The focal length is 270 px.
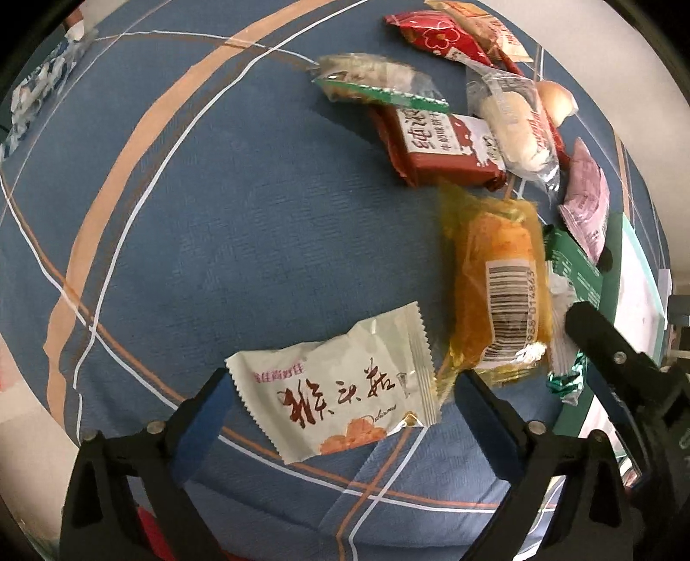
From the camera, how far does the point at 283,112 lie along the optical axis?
12.2 centimetres

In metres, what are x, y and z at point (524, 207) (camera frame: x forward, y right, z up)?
(0.105, 0.090, 0.044)

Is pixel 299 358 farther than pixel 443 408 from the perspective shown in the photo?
No

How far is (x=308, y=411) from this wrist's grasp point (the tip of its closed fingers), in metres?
0.030

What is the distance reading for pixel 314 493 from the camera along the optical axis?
0.125 meters

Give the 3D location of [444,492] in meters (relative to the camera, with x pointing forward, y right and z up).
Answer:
(0.138, 0.070, -0.136)

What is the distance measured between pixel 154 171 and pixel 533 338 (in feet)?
0.689

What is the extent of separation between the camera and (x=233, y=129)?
0.118 metres

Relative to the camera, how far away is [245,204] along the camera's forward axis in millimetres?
120

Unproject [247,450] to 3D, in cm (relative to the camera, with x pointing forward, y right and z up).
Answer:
(12.0, -5.2, -8.3)

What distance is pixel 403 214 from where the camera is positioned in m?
0.132

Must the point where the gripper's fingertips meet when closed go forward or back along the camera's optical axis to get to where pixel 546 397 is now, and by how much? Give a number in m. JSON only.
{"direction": "forward", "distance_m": 0.021}

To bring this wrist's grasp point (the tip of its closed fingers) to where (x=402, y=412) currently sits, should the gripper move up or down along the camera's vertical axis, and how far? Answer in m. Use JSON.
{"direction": "down", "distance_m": 0.021}

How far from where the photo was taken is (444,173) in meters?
0.117

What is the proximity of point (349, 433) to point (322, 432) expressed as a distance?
13 millimetres

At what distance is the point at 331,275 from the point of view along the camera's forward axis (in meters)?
0.127

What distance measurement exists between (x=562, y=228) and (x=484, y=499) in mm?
228

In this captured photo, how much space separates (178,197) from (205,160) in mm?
25

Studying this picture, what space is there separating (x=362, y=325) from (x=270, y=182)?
0.084 m

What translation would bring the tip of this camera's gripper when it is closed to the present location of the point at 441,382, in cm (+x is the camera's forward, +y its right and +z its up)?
(0.4, 5.5, -1.3)

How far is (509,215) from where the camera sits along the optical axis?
0.104 m

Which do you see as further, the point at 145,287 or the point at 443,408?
the point at 443,408

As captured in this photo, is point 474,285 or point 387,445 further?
point 387,445

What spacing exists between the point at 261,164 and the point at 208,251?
0.172ft

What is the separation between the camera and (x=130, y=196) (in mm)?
109
